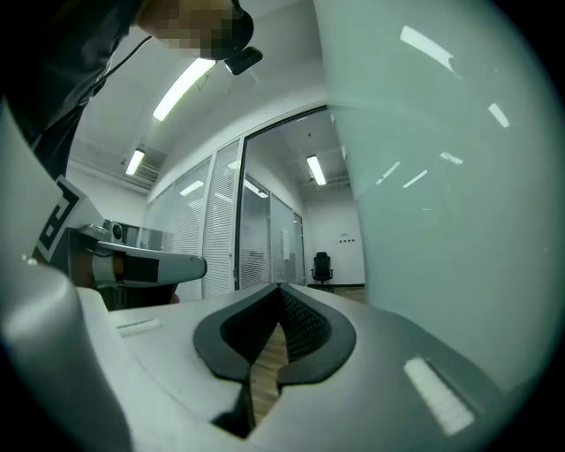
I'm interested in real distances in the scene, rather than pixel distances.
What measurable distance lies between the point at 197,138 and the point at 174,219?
129.3 cm

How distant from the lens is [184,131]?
2.084m

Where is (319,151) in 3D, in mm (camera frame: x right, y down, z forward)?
(813, -1585, 2693)

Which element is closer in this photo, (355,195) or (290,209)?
(355,195)

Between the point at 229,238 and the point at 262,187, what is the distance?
4.436 feet

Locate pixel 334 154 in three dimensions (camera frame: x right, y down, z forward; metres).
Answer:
(1.176, -1.547, 2.731)

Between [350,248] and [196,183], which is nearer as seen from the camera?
[196,183]

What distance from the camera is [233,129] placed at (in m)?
1.201

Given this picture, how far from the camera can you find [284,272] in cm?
229.0

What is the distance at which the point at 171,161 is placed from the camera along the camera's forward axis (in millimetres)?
2085

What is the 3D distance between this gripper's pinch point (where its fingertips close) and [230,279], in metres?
0.895

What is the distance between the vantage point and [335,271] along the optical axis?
325.6cm

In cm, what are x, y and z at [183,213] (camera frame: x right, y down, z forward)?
(-118.6, -11.5, 137.7)

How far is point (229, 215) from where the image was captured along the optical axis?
98.1 cm

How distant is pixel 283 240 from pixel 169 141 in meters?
3.398

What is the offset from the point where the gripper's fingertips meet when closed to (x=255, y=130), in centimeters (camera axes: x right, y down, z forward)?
(-22.9, -86.6, 91.4)

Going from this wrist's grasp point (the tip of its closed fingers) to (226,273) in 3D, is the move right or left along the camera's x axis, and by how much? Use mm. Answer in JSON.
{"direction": "left", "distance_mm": 403}

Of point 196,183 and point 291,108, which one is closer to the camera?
point 291,108

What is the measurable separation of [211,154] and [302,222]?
8.993 ft

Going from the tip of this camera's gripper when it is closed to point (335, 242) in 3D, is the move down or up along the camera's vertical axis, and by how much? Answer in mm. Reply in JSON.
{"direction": "down", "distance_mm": 472}

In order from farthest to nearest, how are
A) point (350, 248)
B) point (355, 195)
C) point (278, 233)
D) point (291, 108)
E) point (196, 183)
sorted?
1. point (350, 248)
2. point (278, 233)
3. point (196, 183)
4. point (291, 108)
5. point (355, 195)

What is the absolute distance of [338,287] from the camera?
10.110 feet

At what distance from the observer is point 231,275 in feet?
2.802

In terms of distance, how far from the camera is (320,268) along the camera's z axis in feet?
10.000

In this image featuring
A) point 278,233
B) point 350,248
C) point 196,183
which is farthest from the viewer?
point 350,248

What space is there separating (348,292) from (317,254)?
1.178 m

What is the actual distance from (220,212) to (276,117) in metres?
0.916
